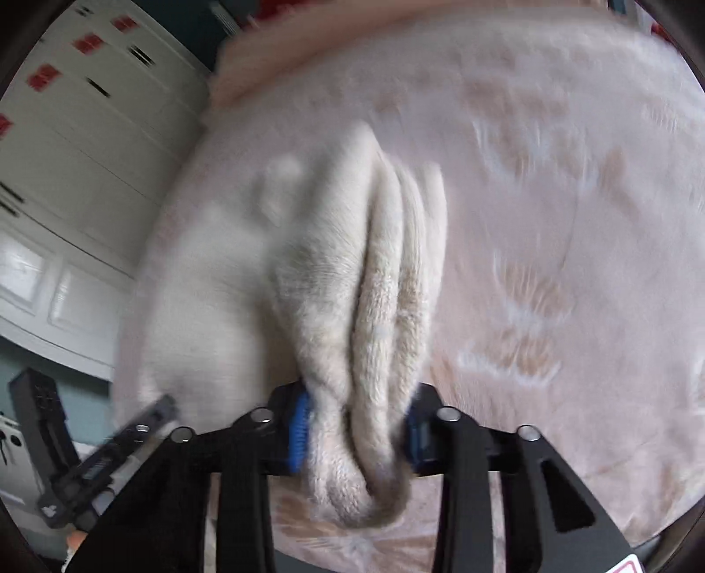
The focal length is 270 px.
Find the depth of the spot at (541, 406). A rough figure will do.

About 4 inches.

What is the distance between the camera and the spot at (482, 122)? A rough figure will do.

About 8 inches.

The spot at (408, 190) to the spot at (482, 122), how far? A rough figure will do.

About 6 inches.

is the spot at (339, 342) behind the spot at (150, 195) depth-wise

No.

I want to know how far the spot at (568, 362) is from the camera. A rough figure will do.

About 4 inches.

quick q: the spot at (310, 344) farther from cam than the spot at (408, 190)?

No.

